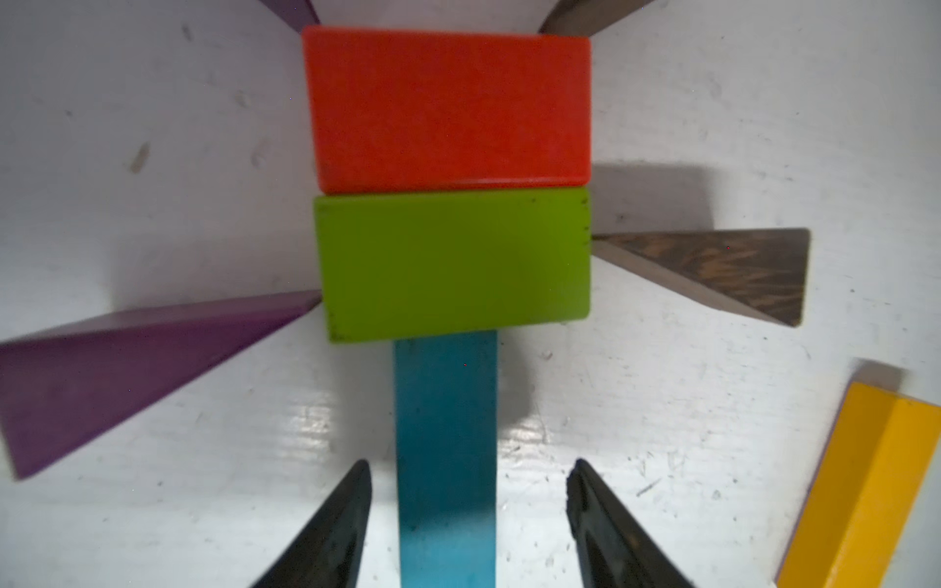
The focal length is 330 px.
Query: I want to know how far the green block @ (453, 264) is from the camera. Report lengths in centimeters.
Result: Somewhere near 7.3 centimeters.
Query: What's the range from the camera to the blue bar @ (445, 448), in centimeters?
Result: About 9.4 centimeters from the camera.
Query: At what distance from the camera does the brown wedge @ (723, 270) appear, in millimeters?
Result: 85 millimeters, roughly.
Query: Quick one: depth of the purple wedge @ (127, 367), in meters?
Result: Roughly 0.065 meters.
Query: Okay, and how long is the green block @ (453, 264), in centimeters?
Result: 6.0 centimeters.
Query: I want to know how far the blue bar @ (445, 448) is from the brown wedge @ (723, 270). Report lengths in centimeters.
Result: About 8.6 centimeters, straight-line.
